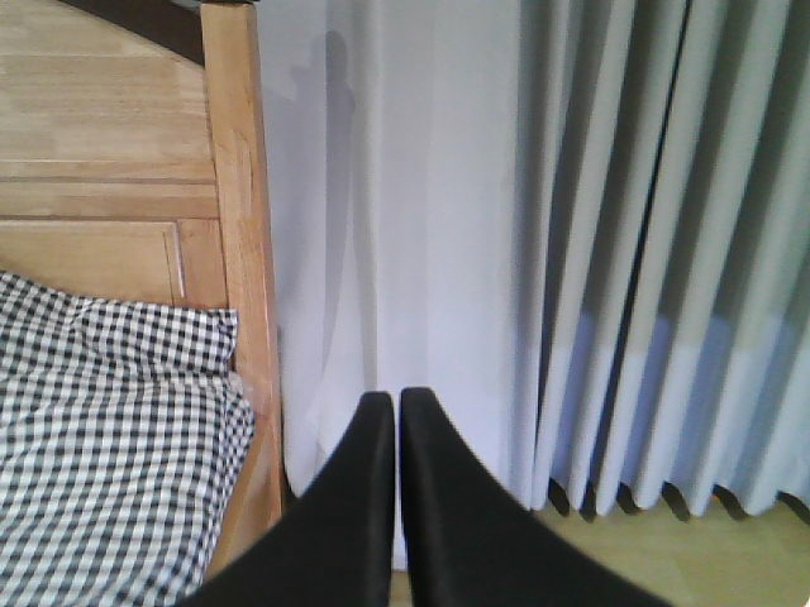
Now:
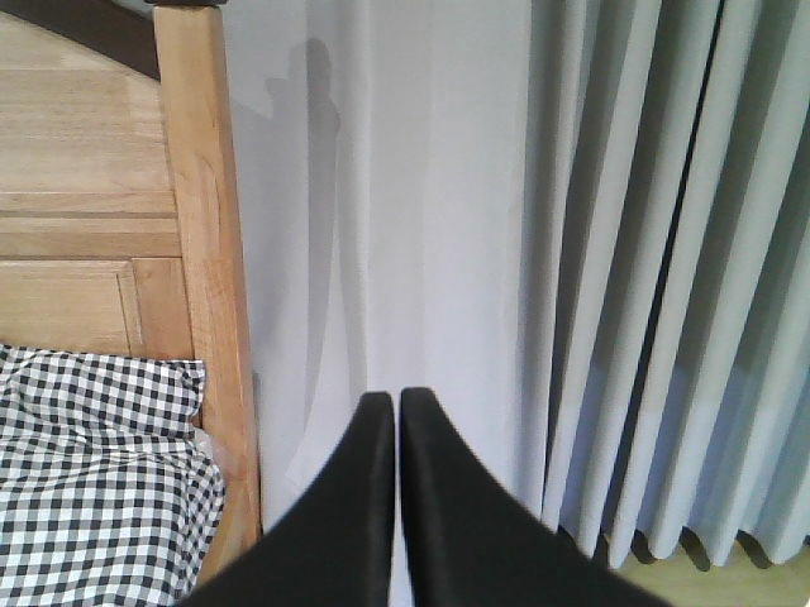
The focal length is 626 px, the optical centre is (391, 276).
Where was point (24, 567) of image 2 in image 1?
[94, 465]
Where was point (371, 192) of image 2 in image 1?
[382, 165]
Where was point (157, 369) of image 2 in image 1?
[197, 317]
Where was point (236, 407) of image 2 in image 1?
[263, 352]
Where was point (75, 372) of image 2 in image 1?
[127, 317]
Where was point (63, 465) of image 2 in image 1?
[122, 390]
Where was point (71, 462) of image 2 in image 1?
[128, 387]
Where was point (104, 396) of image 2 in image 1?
[152, 338]
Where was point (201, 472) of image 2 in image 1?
[235, 404]
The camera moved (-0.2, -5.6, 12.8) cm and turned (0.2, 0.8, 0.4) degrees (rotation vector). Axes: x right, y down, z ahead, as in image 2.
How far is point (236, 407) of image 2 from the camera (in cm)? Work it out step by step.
In image 1: (263, 352)
Lens distortion: small
With the camera's turn undone = (263, 352) rotated by (-0.2, -0.8, -0.4) degrees = (254, 355)
Parallax in y = 355 - 407 = -52 px
Pixels from centre = 355 - 276 = 79 px
Depth = (focal length * move down - pixels from centre * move ahead) / parallax = (626 * (-5.6) - 79 * 12.8) / (-52) = (-3505.6 - 1011.2) / (-52) = -4516.8 / (-52) = 86.9 cm
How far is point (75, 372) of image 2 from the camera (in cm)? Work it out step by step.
In image 1: (127, 317)
Lens distortion: small
With the camera's turn undone = (127, 317) rotated by (-0.2, -0.8, -0.4) degrees = (117, 321)
Parallax in y = 321 - 372 = -51 px
Pixels from centre = 321 - 276 = 45 px
Depth = (focal length * move down - pixels from centre * move ahead) / parallax = (626 * (-5.6) - 45 * 12.8) / (-51) = (-3505.6 - 576) / (-51) = -4081.6 / (-51) = 80.0 cm
